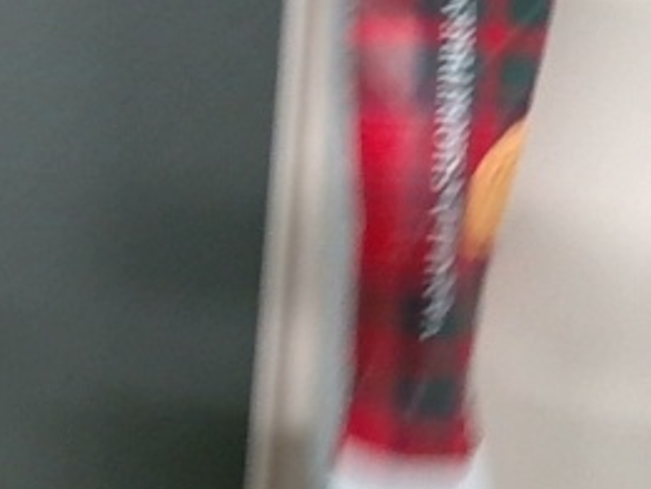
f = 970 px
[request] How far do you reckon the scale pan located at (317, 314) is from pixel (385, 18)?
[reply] no scale pan in view
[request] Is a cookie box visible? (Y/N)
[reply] Y
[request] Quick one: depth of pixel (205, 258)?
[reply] 30.0 cm
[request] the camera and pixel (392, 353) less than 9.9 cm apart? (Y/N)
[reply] N
